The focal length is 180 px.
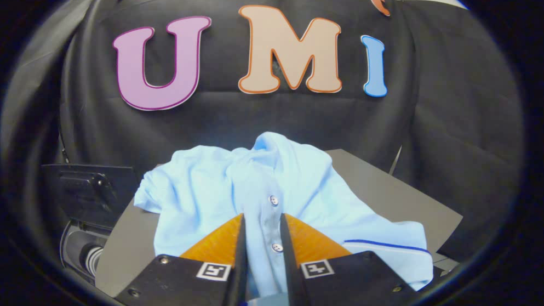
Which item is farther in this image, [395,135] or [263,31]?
[395,135]

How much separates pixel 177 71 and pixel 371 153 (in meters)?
0.78

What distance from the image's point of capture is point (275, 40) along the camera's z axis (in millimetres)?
385

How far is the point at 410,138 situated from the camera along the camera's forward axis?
771 millimetres

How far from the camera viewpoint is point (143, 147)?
444 mm

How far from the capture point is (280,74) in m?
0.44

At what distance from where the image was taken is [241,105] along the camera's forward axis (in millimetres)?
463

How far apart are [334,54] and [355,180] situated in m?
0.46

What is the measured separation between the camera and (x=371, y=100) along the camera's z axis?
1.905 ft

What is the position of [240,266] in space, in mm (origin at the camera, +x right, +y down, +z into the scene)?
(-15, 64, 70)

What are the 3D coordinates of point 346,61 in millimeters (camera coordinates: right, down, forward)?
(250, -342, 485)

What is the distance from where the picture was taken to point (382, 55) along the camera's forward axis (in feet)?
1.71

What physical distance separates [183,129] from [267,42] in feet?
1.17

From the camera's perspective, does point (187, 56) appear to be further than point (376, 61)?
No

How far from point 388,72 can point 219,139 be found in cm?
72.0

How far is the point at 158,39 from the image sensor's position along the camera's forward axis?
12.32 inches

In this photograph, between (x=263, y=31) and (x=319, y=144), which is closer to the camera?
(x=263, y=31)
